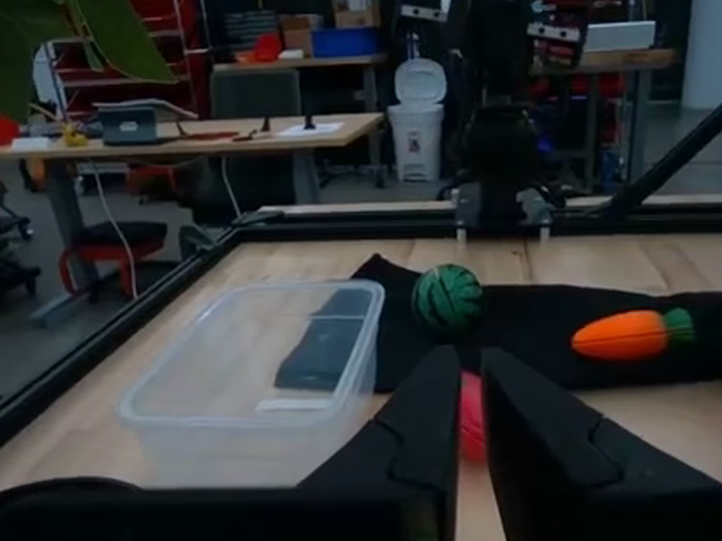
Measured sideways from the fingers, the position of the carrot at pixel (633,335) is 16 centimetres to the right.
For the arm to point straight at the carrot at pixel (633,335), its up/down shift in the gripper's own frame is 14 centimetres down.
